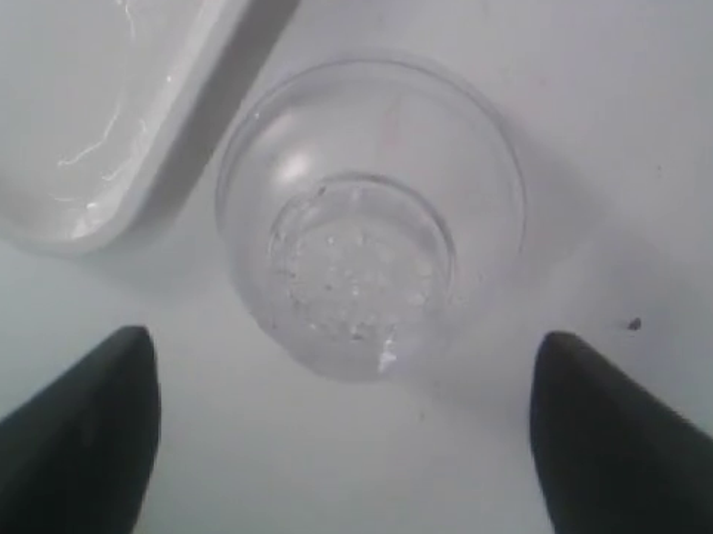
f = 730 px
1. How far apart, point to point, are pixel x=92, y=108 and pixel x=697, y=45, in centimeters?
16.9 centimeters.
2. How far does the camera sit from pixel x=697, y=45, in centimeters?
19.3 centimeters.
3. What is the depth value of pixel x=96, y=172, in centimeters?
21.6 centimeters.
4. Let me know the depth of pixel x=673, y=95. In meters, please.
0.198 meters.
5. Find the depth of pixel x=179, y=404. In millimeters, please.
243 millimeters.
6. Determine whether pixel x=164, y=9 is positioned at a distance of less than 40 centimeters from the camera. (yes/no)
Yes.
